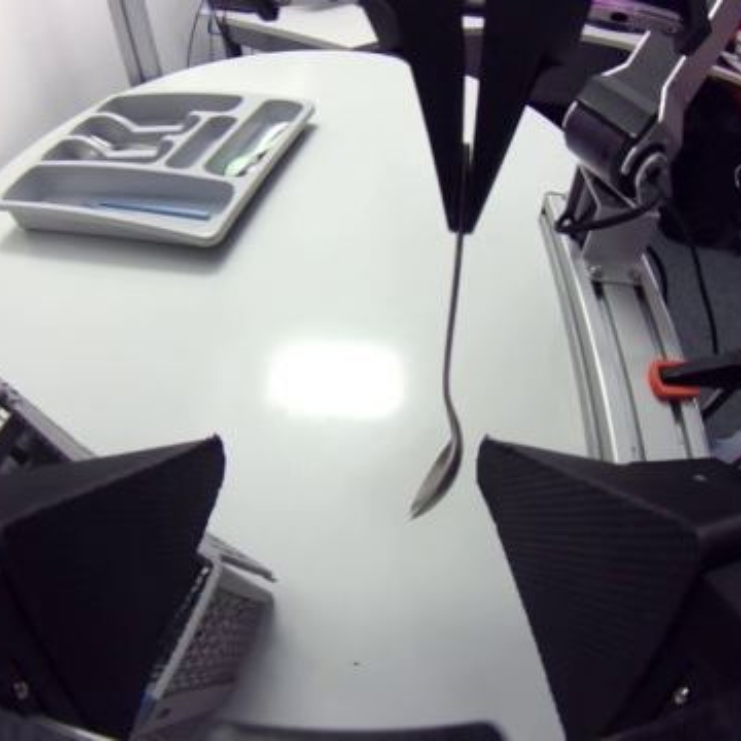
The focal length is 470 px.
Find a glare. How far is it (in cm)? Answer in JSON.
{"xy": [328, 379], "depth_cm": 34.2}
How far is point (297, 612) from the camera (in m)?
0.244
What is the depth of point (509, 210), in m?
0.453
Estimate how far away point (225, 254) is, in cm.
43.3
